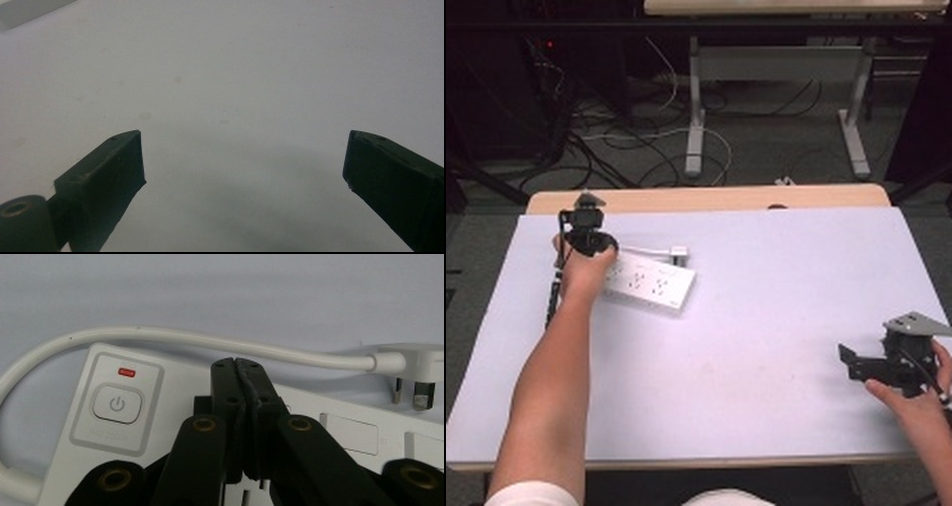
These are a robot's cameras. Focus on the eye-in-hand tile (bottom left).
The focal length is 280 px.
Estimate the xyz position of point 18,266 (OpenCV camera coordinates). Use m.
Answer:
(-0.107, -0.060, 0.143)

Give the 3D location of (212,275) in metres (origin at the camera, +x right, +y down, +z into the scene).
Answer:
(-0.006, -0.062, 0.165)

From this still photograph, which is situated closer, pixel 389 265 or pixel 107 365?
pixel 107 365

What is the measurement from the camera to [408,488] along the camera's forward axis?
0.190 ft

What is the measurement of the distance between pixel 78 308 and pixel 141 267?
0.04 m

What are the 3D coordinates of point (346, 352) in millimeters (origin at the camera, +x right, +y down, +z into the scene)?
(75, -17, 170)

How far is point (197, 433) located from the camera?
0.07 m

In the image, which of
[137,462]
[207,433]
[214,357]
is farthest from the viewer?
[214,357]

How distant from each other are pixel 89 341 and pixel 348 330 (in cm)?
14.9

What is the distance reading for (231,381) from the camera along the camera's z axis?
91 mm

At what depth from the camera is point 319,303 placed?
0.17 meters

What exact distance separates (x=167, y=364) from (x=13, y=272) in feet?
0.33

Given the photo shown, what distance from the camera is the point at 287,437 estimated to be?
70 millimetres

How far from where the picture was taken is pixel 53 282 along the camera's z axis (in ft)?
0.47

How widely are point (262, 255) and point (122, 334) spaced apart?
10.1cm

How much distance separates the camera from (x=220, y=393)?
0.279 feet

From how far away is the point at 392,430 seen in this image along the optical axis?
0.434ft

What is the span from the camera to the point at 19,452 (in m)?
0.12

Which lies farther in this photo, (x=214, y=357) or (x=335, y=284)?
(x=335, y=284)

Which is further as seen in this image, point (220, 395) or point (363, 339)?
point (363, 339)

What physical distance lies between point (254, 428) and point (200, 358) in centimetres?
7.8

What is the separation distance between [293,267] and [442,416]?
0.423ft

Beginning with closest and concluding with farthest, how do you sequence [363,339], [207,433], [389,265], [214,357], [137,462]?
[207,433]
[137,462]
[214,357]
[363,339]
[389,265]
